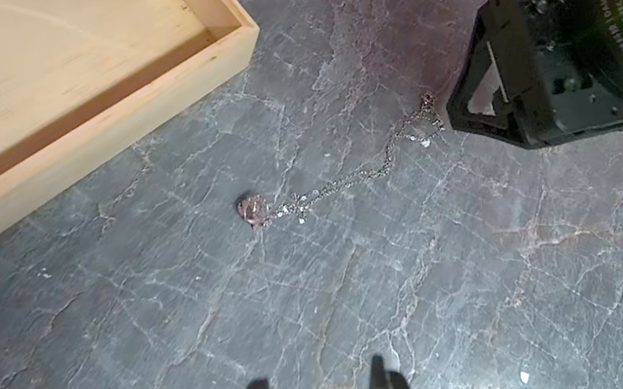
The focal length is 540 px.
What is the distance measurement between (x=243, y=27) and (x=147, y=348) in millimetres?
147

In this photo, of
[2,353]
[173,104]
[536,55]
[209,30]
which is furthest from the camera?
[209,30]

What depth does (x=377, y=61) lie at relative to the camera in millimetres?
331

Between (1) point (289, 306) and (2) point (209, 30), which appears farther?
(2) point (209, 30)

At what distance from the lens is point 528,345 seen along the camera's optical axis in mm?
304

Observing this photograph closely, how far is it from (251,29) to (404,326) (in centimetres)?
16.3

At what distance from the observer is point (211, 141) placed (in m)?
0.289

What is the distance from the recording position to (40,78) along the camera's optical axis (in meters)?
0.271

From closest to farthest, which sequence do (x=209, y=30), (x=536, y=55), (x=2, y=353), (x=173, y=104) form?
(x=536, y=55) < (x=2, y=353) < (x=173, y=104) < (x=209, y=30)

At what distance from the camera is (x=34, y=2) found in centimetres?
28.2

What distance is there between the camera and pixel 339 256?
29.0 cm

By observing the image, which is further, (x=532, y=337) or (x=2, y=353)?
(x=532, y=337)

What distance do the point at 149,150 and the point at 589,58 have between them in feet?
0.684

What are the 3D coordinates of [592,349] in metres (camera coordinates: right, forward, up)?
(0.156, 0.313, -0.077)

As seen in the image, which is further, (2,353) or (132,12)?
(132,12)

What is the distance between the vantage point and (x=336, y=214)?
0.971 feet

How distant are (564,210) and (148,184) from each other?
24.5 centimetres

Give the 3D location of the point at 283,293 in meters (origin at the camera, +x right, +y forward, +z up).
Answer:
(-0.013, 0.278, -0.043)

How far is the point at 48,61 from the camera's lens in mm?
275

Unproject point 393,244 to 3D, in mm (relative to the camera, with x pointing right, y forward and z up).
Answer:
(45, 300, -23)

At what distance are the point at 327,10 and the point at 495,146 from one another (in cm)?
13.3

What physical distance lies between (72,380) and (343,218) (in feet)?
0.464

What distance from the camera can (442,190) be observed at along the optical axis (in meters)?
0.317
